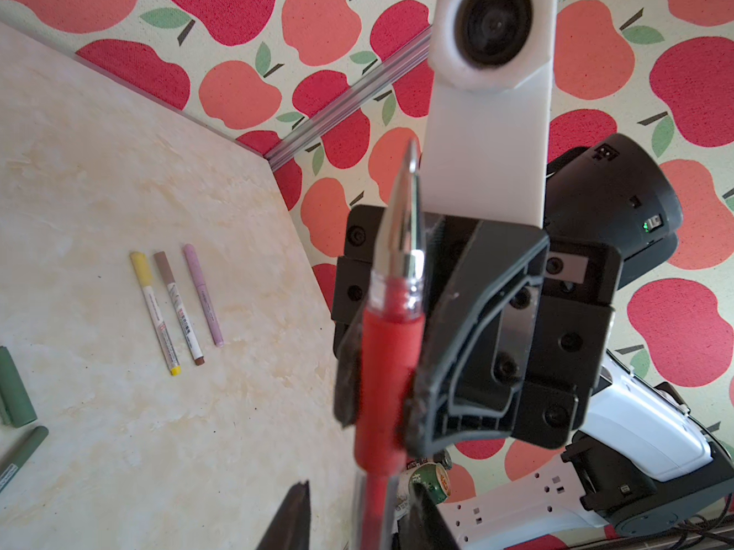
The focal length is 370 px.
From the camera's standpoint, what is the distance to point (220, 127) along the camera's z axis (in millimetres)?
782

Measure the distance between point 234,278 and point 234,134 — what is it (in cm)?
39.3

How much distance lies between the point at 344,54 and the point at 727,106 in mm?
696

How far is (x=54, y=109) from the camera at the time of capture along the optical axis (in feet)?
1.378

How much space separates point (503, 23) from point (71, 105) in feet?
1.739

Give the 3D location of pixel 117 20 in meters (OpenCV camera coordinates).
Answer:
(-0.344, -0.326, 0.512)

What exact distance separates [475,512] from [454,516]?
31 millimetres

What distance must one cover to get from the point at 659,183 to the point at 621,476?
0.325 m

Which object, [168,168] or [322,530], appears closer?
[322,530]

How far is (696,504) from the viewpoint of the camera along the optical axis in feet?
1.097

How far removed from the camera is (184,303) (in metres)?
0.464

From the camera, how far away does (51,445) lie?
27.9 centimetres

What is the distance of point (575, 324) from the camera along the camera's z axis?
0.131 m

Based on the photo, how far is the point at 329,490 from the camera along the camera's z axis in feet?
1.806

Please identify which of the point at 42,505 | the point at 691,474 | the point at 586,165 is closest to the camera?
the point at 586,165

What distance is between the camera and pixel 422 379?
64 millimetres

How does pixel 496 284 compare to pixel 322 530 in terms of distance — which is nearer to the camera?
pixel 496 284

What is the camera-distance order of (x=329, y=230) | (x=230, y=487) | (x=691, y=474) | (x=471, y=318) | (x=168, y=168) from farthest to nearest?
(x=329, y=230)
(x=168, y=168)
(x=230, y=487)
(x=691, y=474)
(x=471, y=318)

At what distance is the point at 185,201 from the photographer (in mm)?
552

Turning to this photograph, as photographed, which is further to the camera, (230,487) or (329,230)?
(329,230)

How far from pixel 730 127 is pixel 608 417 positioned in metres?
0.664

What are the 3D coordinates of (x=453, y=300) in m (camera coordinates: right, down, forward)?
(0.019, 0.006, 0.082)

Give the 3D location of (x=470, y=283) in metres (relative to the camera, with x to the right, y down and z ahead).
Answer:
(0.024, 0.002, 0.089)
